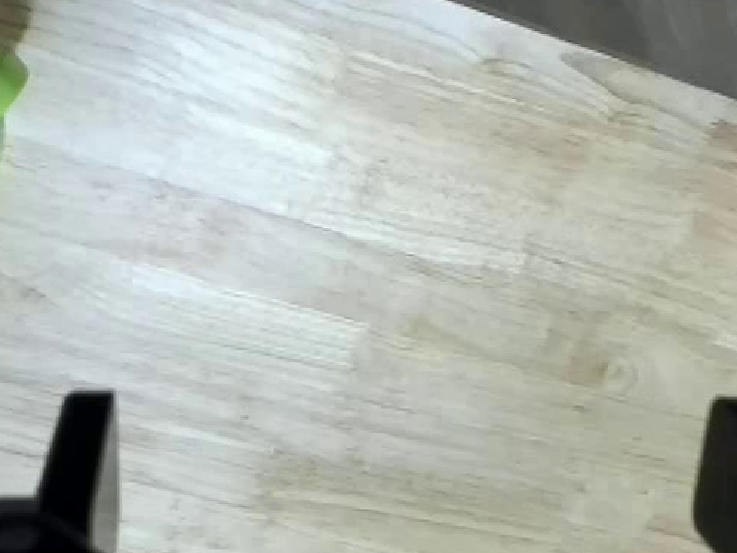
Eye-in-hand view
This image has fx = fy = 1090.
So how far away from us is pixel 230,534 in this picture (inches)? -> 28.1 inches
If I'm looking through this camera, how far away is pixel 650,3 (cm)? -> 131.9 centimetres
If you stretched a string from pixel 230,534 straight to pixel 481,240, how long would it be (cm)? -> 25.7 centimetres
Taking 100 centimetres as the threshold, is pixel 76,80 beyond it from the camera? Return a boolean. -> false
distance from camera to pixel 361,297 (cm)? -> 64.6 centimetres
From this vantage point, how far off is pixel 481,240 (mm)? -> 643 millimetres
